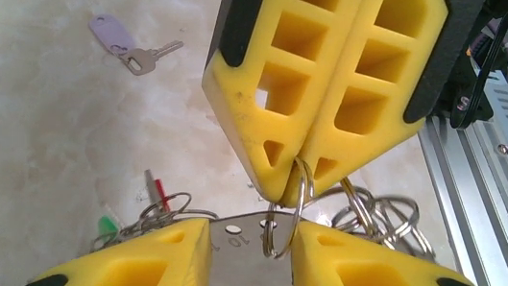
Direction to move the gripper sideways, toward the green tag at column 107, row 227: left.
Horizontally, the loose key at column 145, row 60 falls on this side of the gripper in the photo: left
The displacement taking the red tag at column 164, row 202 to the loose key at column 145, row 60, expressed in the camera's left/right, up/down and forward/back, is 3 centimeters to the left, 10 centimeters up and 6 centimeters forward.
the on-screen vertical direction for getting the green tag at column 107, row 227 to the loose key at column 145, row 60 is up
